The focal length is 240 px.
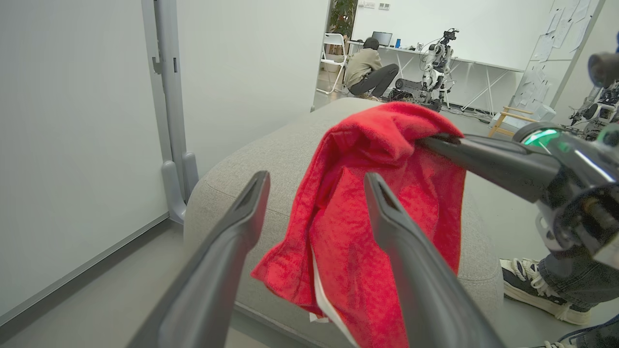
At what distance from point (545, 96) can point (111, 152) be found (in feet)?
11.626

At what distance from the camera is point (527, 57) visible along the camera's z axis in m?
2.766

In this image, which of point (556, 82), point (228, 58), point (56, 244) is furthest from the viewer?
point (556, 82)

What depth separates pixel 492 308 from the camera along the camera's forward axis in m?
0.299

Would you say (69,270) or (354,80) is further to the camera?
(354,80)

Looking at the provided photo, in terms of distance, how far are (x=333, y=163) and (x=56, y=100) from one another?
0.517 meters

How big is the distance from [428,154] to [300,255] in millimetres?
99

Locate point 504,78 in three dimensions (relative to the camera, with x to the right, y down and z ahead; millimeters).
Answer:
(2528, -1145, 2963)

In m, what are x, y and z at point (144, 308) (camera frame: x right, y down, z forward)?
(-0.366, 0.317, 0.504)

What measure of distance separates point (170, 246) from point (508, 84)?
3994 millimetres

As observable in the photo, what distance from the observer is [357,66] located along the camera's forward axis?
104.33 inches

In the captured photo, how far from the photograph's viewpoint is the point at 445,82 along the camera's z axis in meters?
2.605

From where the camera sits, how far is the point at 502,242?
95.0cm

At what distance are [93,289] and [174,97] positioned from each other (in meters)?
0.494

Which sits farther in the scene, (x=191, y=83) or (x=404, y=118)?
(x=191, y=83)

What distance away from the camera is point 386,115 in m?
0.127

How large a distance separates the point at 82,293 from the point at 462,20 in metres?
4.039

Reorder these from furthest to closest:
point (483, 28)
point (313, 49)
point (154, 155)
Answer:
point (483, 28)
point (313, 49)
point (154, 155)

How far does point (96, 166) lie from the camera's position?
1.528ft

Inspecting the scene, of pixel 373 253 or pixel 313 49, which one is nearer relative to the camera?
pixel 373 253

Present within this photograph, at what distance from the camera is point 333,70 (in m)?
3.179

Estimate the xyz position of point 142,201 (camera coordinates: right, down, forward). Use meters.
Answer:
(-0.427, 0.090, 0.590)

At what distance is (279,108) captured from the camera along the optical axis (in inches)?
42.77
